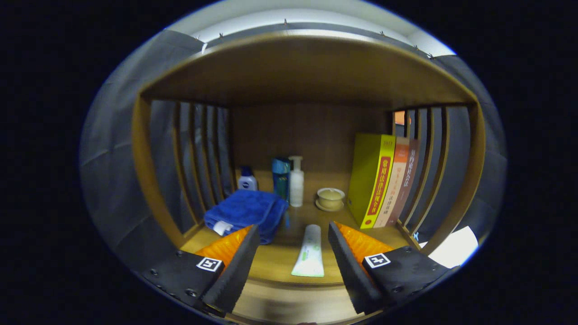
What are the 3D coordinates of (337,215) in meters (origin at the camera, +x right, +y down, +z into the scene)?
(0.159, 0.190, 0.485)

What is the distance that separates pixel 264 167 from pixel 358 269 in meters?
0.53

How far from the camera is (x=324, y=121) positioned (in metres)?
0.48

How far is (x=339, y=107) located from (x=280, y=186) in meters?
0.38

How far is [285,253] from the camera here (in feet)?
1.05

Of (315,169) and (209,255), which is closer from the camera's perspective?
(209,255)

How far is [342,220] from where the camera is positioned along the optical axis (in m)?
0.46

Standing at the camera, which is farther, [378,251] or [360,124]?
[360,124]

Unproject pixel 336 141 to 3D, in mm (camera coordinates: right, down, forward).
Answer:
(154, -109, 506)

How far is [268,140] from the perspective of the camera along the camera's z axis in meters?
0.53

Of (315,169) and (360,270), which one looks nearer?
(360,270)

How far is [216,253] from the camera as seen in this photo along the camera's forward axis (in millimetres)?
81

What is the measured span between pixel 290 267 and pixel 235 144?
510 millimetres

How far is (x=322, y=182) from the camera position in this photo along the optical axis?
56.0 centimetres

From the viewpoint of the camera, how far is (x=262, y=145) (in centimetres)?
53.5

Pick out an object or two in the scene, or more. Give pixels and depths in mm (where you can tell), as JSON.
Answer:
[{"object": "white pump bottle", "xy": [296, 182], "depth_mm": 500}, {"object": "saucer", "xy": [329, 208], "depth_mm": 500}, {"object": "yellow-green book", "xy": [371, 180]}, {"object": "folded blue towel", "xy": [247, 211]}, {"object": "small white-and-blue bottle", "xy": [247, 179], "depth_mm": 536}]

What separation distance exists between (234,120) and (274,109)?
16.7cm

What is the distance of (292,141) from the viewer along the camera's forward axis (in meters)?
0.52
